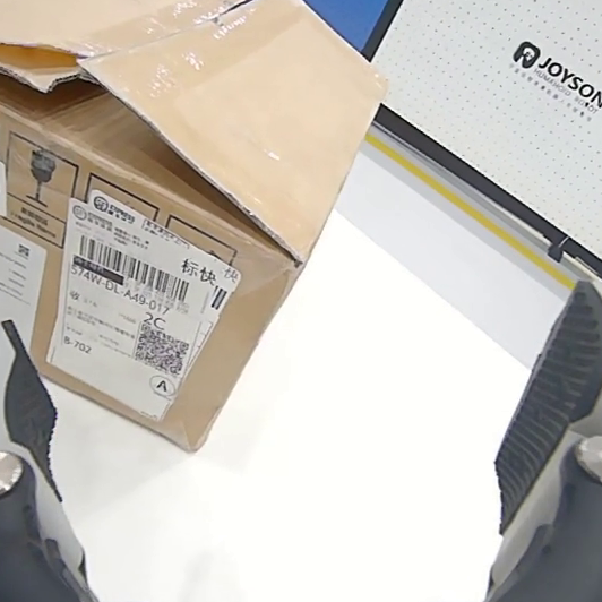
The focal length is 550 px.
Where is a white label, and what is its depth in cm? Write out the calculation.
Location: (140, 301)
Edge pixels: (63, 270), (200, 347)
Size in pixels = sqrt((200 - 63)**2 + (347 - 270)**2) = 157 px
Actual size ~ 8.0 cm
Distance from the camera = focal length * actual size / size in pixels = 550 * 8.0 / 157 = 28.0 cm
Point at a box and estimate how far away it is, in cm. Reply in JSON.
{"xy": [110, 155], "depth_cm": 24.1}
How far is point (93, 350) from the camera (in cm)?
30.9
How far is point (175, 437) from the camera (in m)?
0.336
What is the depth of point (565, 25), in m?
2.072
